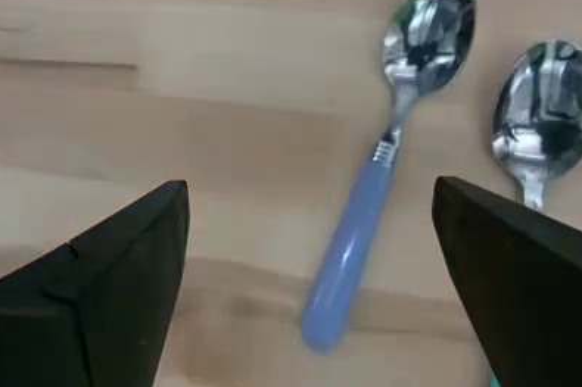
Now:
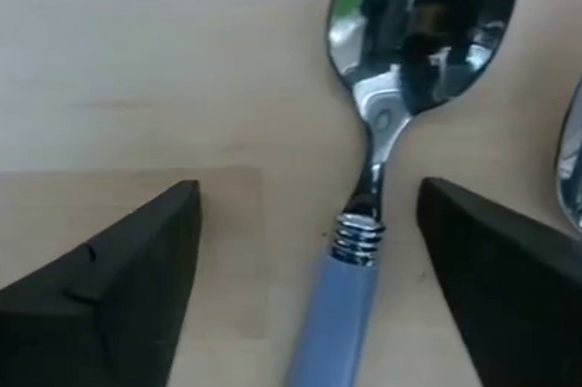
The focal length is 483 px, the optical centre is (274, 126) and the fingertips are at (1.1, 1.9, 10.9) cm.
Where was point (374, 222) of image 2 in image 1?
[394, 145]
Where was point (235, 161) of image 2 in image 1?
[327, 109]
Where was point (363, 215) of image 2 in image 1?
[388, 142]
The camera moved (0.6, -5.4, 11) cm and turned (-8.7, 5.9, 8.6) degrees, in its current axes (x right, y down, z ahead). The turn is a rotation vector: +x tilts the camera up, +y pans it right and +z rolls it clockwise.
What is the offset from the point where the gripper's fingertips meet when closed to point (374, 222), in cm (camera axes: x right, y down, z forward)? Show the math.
Match in image 1: (394, 145)
Lens distortion: small
Without the rotation = (394, 145) rotated by (8.7, -5.9, -8.6) degrees = (339, 58)
Disparity in y = 58 - 222 = -164 px
Pixels from centre = 58 - 126 = -68 px
Depth = (focal length × move down - pixels from centre × move ahead) / disparity = (483 × (-5.4) - (-68) × 11) / (-164) = (-2608.2 - (-748)) / (-164) = -1860.2 / (-164) = 11.3 cm
Right of the camera = (x - centre x) × depth / focal length = (374 - 274) × 11.3 / 483 = 2.3 cm
Down from the camera = (y - centre y) × depth / focal length = (222 - 126) × 11.3 / 483 = 2.2 cm
Offset = (right, down, depth) - fingertips = (2.3, 2.2, 11.3) - (1.1, 1.9, 10.9) = (1.2, 0.3, 0.4) cm
Would the fingertips close on that exact spot? yes
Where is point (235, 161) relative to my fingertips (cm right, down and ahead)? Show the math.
Match in image 1: (327, 109)
Lens distortion: small
Without the rotation = (327, 109) rotated by (8.7, -5.9, -8.6) degrees = (269, 31)
Disparity in y = 31 - 161 = -130 px
Pixels from centre = 31 - 126 = -95 px
Depth = (focal length × move down - pixels from centre × move ahead) / disparity = (483 × (-5.4) - (-95) × 11) / (-130) = (-2608.2 - (-1045)) / (-130) = -1563.2 / (-130) = 12.0 cm
Right of the camera = (x - centre x) × depth / focal length = (235 - 274) × 12.0 / 483 = -1.0 cm
Down from the camera = (y - centre y) × depth / focal length = (161 - 126) × 12.0 / 483 = 0.9 cm
Offset = (right, down, depth) - fingertips = (-1.0, 0.9, 12.0) - (1.1, 1.9, 10.9) = (-2.1, -1.0, 1.1) cm
Would the fingertips close on that exact spot? maybe
